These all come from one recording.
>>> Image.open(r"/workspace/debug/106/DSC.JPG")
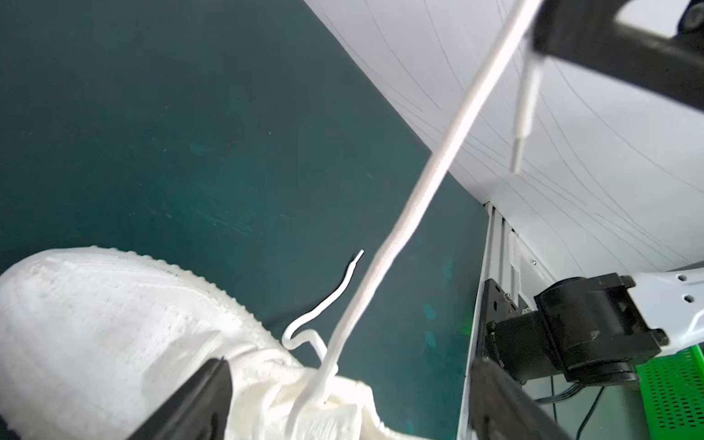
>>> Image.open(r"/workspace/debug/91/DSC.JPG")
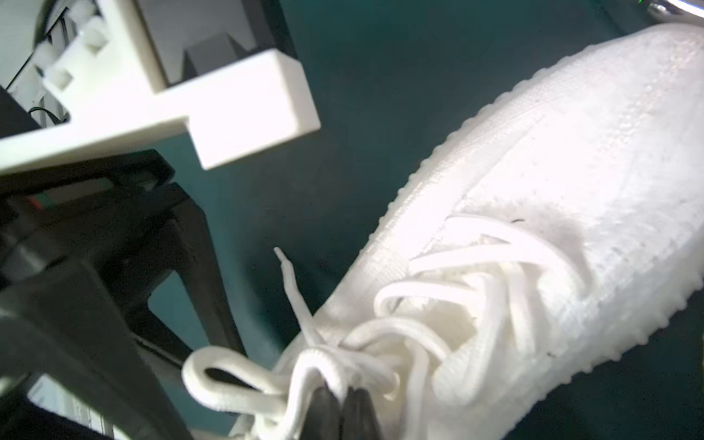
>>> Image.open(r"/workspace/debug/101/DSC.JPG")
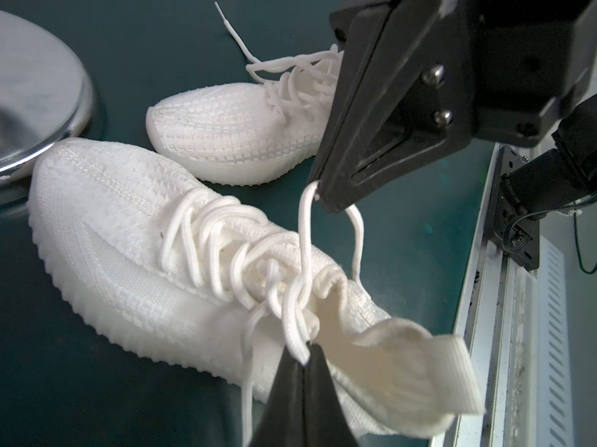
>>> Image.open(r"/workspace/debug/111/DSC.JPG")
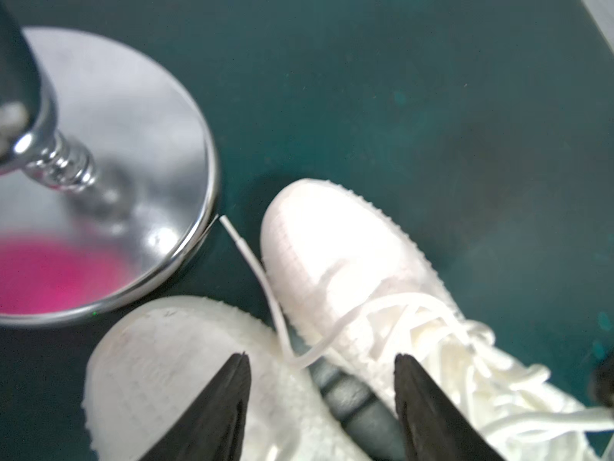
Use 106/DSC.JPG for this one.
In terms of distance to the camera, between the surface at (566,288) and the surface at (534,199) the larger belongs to the surface at (534,199).
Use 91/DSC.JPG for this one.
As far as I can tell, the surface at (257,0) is 8.3 cm from the camera.
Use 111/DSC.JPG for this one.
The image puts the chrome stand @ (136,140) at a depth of 14.0 cm.
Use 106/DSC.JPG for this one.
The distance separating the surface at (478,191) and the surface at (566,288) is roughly 33.7 cm.
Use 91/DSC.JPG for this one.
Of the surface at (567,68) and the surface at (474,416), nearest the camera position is the surface at (474,416).
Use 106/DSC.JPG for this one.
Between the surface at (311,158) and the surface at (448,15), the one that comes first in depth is the surface at (311,158).
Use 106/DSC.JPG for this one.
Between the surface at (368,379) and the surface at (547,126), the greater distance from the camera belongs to the surface at (547,126).
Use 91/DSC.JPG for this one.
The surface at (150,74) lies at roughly 8.7 cm from the camera.
